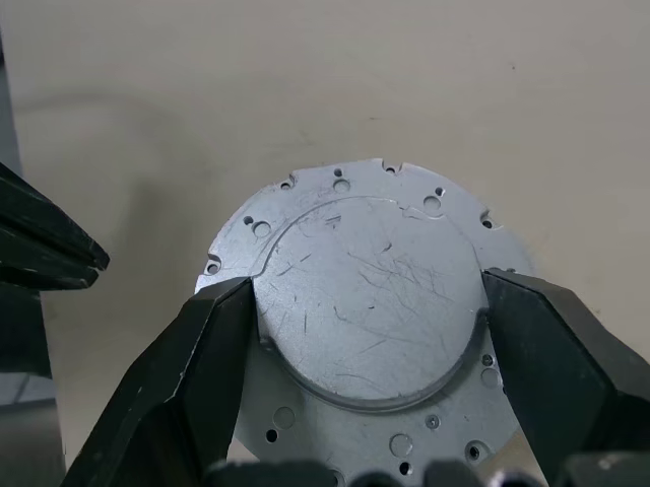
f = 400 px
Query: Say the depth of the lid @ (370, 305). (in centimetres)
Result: approximately 9.3 centimetres
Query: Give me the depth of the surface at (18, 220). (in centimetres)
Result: approximately 9.2 centimetres
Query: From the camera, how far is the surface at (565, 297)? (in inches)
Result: approximately 2.9 inches
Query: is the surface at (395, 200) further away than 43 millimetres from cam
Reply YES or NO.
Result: YES
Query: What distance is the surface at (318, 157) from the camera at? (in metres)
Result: approximately 0.152 metres
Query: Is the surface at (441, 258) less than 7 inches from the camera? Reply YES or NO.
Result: YES
